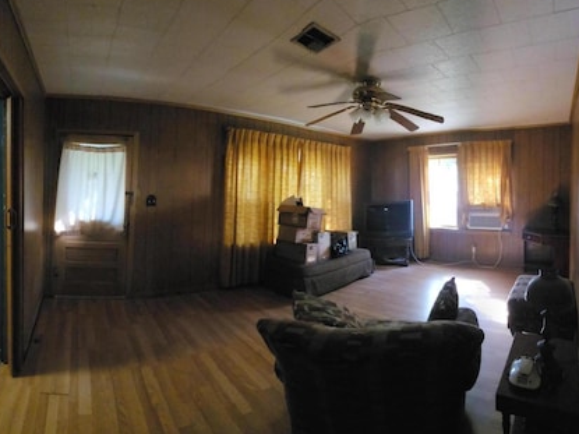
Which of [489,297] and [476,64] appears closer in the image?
[476,64]

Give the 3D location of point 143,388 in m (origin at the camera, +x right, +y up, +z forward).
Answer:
(-0.91, -1.06, 1.96)

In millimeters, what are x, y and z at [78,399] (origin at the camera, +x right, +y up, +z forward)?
(-1227, -1055, 1824)

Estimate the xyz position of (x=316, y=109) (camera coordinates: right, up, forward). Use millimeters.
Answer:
(317, 1354, 3962)

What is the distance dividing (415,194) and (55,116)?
5.46 meters

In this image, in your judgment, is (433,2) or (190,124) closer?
(433,2)

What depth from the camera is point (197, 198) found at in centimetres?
401

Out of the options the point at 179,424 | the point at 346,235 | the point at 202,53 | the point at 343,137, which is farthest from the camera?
the point at 343,137

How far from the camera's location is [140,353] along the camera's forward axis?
2.39 m

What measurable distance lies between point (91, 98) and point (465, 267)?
5884mm

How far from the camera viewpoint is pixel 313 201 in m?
5.05

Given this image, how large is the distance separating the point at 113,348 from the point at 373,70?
3.07 metres

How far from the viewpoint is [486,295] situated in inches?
154

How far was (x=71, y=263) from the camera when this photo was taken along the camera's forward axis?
3529mm

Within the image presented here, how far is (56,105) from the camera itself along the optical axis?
3.40m

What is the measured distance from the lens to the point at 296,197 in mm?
4437

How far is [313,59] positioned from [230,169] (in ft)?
6.54

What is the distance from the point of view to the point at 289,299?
12.3ft

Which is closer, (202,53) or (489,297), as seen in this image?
(202,53)

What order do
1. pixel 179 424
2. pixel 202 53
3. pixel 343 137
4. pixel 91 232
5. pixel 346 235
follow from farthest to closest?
pixel 343 137
pixel 346 235
pixel 91 232
pixel 202 53
pixel 179 424

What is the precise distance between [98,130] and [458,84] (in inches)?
150

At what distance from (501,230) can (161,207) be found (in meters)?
5.09

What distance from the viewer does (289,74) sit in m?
2.78
